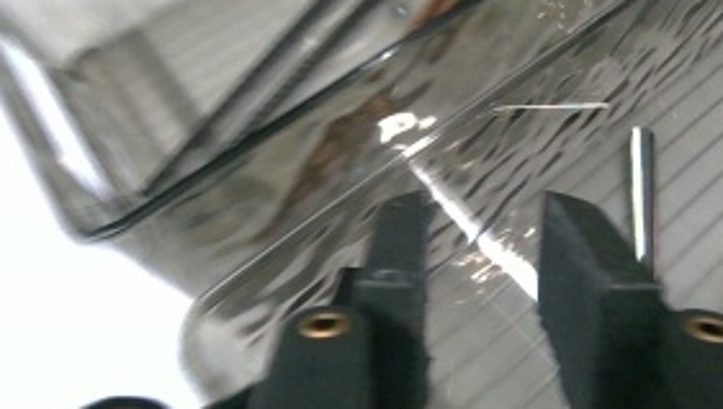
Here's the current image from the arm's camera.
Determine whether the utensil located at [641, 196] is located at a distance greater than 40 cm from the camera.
No

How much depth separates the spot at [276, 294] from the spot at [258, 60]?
About 11.6 cm

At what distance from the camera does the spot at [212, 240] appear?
About 14.8 cm

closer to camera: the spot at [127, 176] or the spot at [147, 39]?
The spot at [127, 176]

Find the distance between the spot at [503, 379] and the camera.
About 16.9 cm

